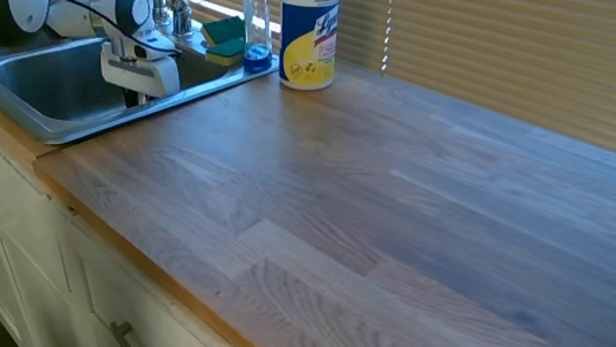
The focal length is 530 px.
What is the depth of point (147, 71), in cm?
101.4
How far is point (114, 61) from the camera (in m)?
1.07
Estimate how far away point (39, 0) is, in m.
0.52
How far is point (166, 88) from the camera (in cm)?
99.1
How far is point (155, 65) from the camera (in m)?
0.97
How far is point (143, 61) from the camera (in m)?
0.99
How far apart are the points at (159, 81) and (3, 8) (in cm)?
50.6
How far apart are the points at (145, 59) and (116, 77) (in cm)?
14.1
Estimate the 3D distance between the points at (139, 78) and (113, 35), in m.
0.15
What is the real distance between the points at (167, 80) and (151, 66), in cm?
3.8
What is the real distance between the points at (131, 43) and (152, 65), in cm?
5.6
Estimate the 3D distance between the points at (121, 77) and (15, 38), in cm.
56.3
